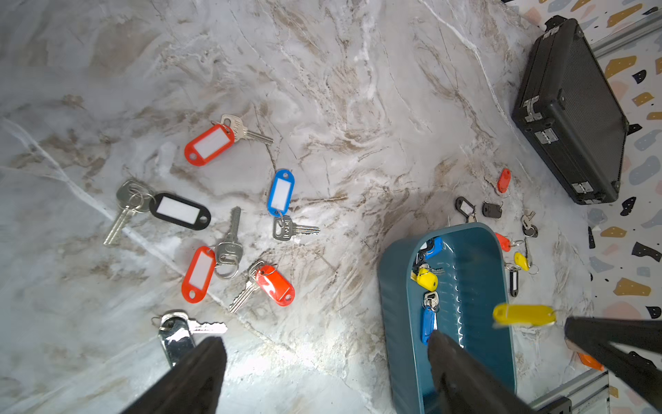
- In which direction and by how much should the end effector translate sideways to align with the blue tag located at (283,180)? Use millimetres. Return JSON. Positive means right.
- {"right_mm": -46}
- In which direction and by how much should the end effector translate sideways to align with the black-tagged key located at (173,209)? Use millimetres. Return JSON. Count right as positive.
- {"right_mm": -135}
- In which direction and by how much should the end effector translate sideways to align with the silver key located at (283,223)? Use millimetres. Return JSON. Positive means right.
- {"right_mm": -46}
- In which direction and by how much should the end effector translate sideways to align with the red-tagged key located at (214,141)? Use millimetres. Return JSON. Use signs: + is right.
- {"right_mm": -107}
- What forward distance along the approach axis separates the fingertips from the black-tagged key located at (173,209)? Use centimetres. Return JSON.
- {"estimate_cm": 12.2}
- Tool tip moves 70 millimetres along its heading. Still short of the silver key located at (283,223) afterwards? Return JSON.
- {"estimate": true}
